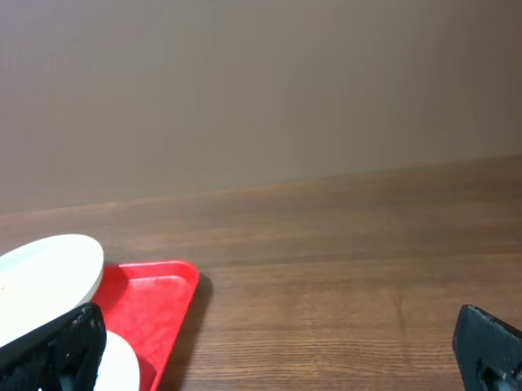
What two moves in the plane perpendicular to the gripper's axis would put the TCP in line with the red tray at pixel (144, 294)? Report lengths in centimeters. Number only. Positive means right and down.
[-15.4, 20.9]
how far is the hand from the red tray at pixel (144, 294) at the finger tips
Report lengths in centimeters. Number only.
36.0
